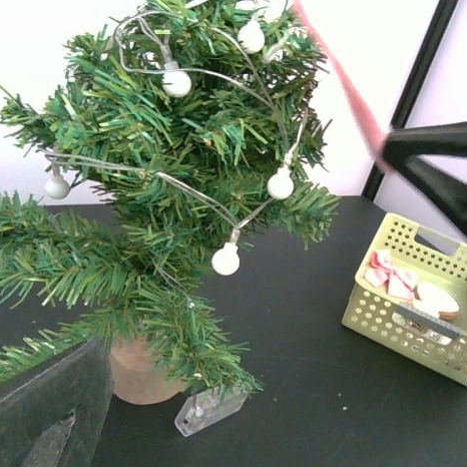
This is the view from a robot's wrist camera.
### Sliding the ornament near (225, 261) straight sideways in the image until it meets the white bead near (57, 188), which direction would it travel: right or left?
left

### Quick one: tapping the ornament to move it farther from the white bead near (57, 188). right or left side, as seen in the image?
left

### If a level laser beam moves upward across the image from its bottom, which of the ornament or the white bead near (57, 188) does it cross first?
the ornament

